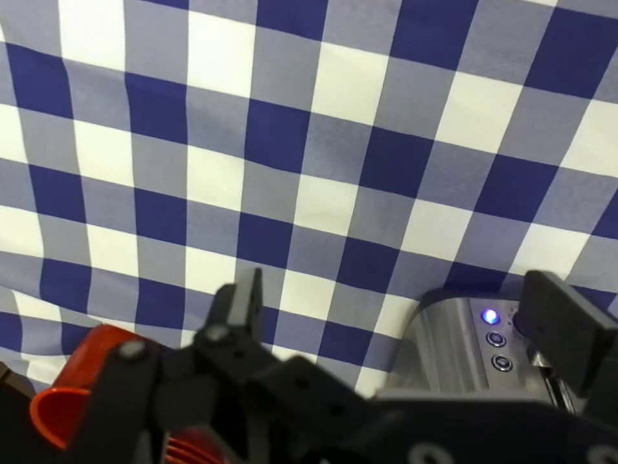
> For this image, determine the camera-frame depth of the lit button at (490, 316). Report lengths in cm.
33.6
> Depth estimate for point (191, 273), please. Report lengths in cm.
40.3
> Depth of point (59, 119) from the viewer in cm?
34.0
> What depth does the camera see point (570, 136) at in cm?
30.5
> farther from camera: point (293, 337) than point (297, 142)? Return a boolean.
True
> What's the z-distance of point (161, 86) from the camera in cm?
31.8
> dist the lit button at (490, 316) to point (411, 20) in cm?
20.4
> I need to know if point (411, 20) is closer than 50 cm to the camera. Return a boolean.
True
